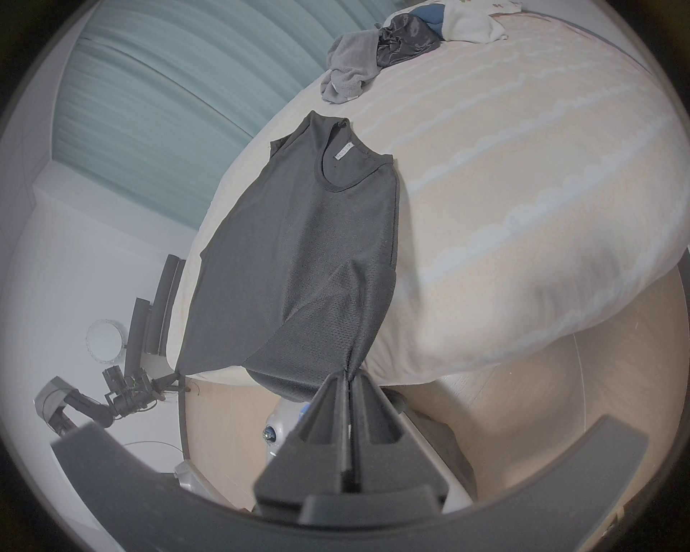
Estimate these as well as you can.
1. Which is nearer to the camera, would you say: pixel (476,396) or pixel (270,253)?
pixel (270,253)
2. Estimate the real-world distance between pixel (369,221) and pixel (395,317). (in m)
0.083
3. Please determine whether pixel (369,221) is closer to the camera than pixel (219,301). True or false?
true
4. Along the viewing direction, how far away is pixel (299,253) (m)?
0.191
